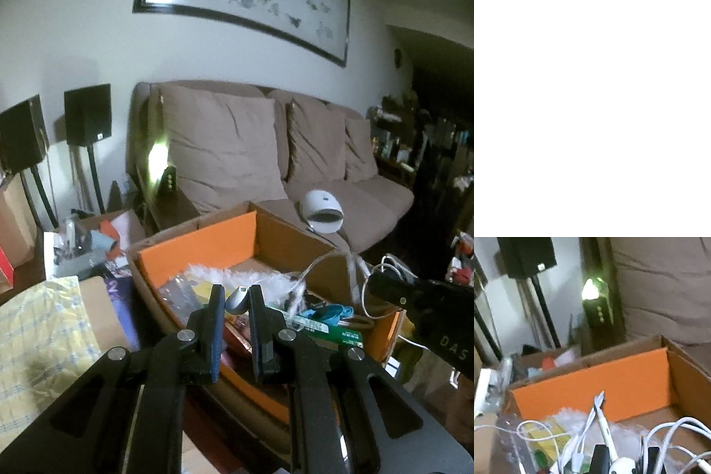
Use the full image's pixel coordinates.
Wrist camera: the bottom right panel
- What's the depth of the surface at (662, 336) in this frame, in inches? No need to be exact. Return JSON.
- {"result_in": 16}
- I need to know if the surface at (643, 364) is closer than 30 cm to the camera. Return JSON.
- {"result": false}
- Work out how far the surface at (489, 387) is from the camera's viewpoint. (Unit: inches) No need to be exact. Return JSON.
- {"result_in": 31}
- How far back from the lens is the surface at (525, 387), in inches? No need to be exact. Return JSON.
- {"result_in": 15}
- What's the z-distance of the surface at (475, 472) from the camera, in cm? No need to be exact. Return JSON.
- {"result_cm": 34}
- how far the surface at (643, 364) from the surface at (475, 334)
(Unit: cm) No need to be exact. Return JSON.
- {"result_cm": 91}
